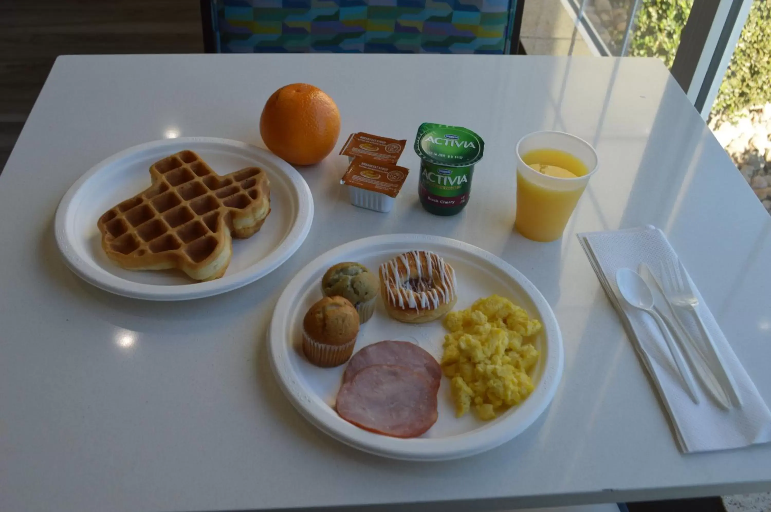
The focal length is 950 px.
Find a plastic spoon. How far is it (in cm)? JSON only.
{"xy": [645, 304], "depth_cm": 83.5}
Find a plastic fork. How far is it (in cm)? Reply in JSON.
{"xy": [690, 303], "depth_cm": 83.7}
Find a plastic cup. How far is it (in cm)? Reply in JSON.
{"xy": [549, 190], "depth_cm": 86.5}
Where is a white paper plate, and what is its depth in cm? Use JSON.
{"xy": [428, 336], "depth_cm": 81.8}
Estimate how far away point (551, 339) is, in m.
0.796
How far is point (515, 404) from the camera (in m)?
0.753
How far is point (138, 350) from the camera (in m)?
0.792
